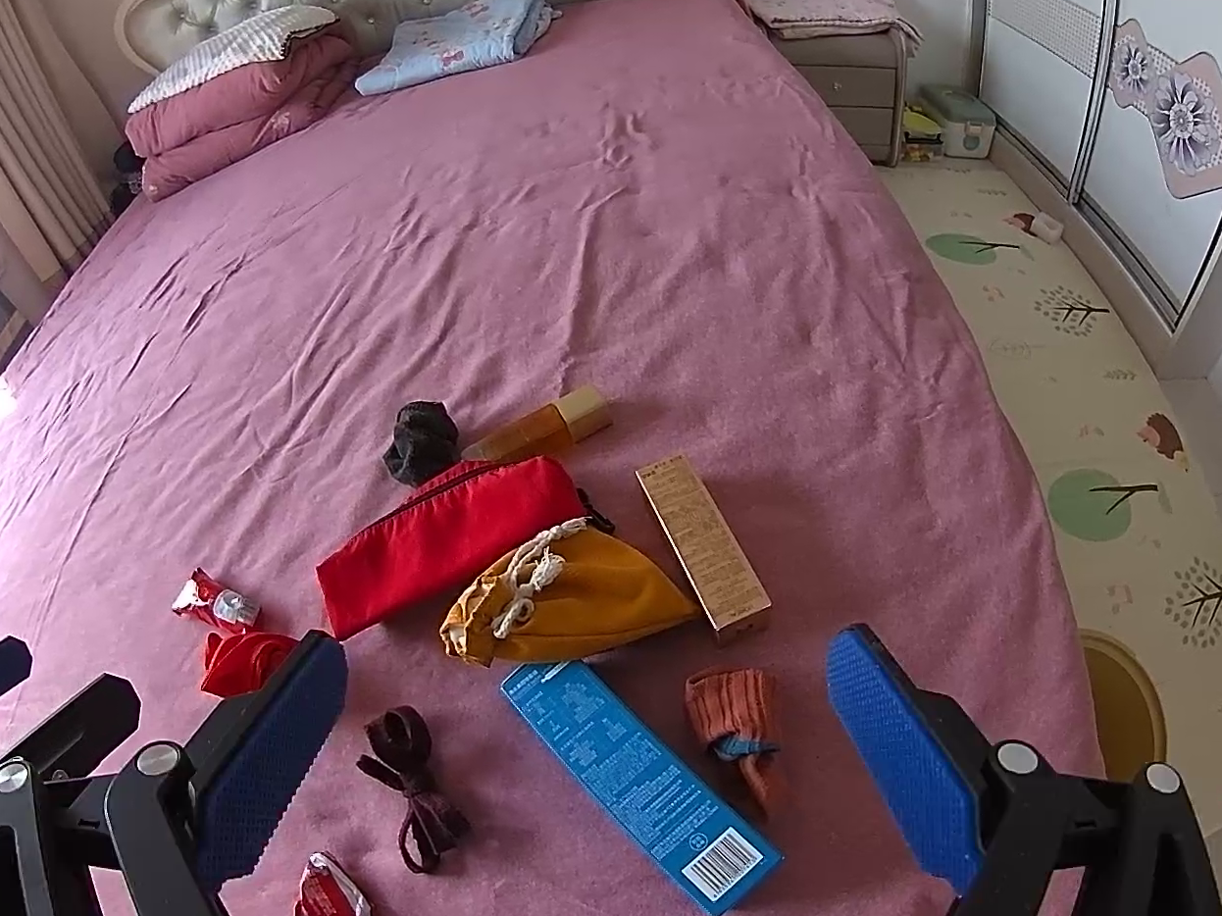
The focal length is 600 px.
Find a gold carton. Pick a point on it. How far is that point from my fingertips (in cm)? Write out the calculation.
Where the fingertips would meet: pixel (592, 630), depth ~ 12.9 cm
Gold carton: pixel (699, 554), depth ~ 35.7 cm
Ahead = object depth - fingertip depth = 35.7 - 12.9 = 22.8 cm
Right of the fingertips ~ 6.7 cm
Down from the fingertips ~ 1.8 cm
Straight-line distance = sqrt(ahead**2 + right**2 + down**2) = sqrt(22.8**2 + 6.7**2 + 1.8**2) = 23.8 cm
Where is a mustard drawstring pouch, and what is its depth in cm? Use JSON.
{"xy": [580, 599], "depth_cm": 34.2}
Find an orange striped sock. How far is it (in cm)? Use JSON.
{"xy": [734, 715], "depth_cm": 29.3}
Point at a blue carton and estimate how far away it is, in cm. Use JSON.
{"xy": [637, 787], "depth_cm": 27.2}
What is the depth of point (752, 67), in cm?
89.0
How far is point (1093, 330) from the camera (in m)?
1.045
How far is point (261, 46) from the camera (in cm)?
106.2
